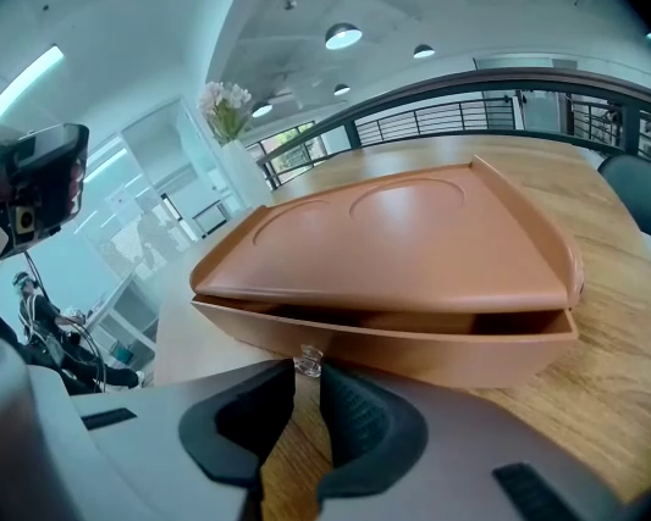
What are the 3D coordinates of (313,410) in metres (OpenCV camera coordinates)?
(-0.006, 0.107, 0.109)

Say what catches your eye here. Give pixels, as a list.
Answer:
- railing (462, 112)
- small clear knob (310, 362)

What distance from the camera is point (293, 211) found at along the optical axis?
0.552ft

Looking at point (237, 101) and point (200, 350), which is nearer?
point (200, 350)

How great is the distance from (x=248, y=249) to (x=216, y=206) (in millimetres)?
4733

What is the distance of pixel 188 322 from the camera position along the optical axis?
9.87 inches

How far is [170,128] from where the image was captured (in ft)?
6.909

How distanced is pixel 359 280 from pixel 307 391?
0.101m

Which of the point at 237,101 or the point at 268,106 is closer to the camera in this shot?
the point at 237,101

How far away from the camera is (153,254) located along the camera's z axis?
191.2 cm

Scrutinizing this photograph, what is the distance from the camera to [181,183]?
312.1 centimetres

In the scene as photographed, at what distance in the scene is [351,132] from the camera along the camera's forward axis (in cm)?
97.6

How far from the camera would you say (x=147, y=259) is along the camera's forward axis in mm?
1857

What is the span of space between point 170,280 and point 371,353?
0.618 metres

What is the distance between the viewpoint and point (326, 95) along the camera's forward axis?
5011 millimetres

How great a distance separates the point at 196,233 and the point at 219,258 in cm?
448.9

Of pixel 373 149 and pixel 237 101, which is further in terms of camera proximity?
pixel 373 149

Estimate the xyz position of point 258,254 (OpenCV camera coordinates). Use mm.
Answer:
(-52, -5, 137)
